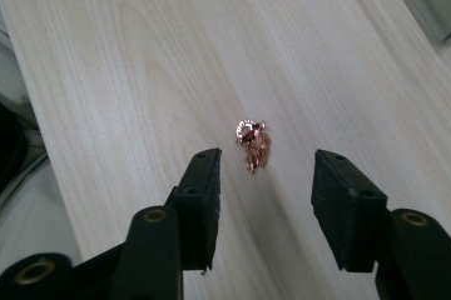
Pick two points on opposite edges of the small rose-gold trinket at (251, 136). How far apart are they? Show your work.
True size ≈ 2.6 cm
Endpoints: (247, 120), (260, 167)
Size in the image = √((260 - 247)² + (167 - 120)²) = 49 px
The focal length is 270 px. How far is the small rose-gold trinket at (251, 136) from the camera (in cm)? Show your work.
Depth = focal length × true size / size in the image = 270 × 2.6 / 49 = 14.3 cm
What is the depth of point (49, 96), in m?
0.15
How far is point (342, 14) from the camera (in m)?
0.16
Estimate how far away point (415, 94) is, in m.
0.15
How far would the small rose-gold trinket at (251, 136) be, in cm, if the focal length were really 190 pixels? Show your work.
Depth = focal length × true size / size in the image = 190 × 2.6 / 49 = 10.1 cm
